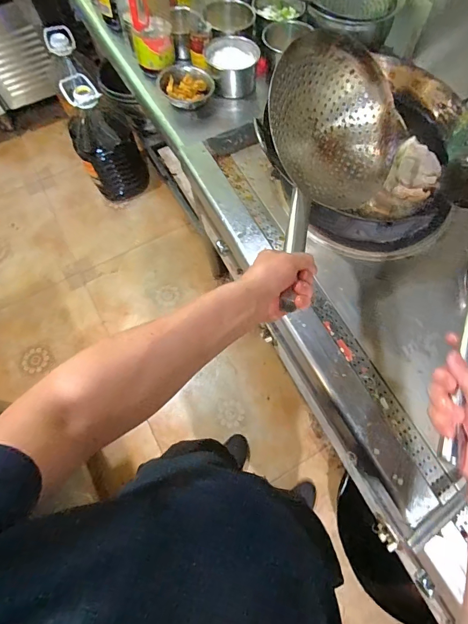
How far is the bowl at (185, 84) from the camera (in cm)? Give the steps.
Edges: (158, 86), (215, 86)
True size: about 16.1 cm
Size in the image = 215 - 158 = 57 px
Focal length: about 360 px
Depth = focal length * true size / size in the image = 360 * 16.1 / 57 = 101.7 cm
